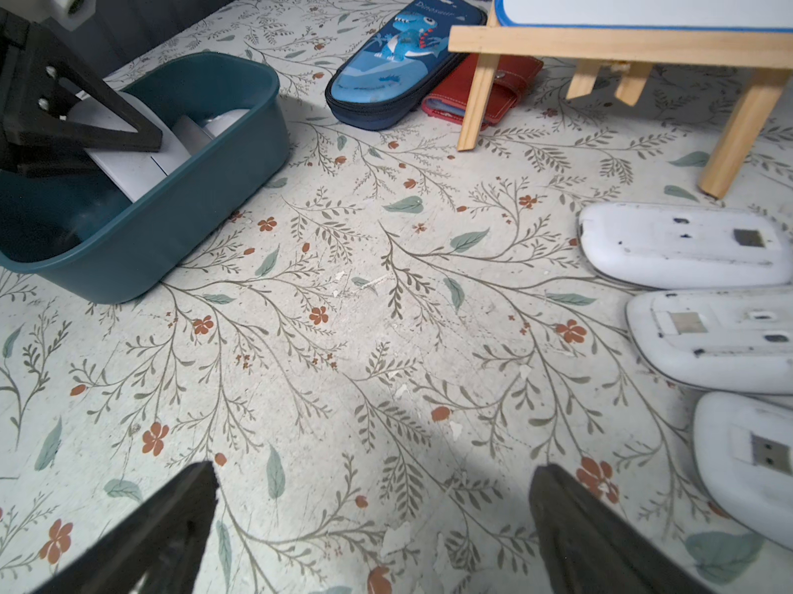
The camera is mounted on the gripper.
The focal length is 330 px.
**Question:** Along the gripper's pointing direction, would the pencil case at [403, 62] lie beyond a 0.7 metres advance? (yes/no)
**Answer:** No.

**Question:** Measure how far the pencil case at [403, 62] sits above or below the gripper's centerline in the wrist view.
**Answer:** 0.131 metres up.

**Question:** Does the end effector need a leftward or rightward shift to align with the pencil case at [403, 62]?
**Answer:** Right.

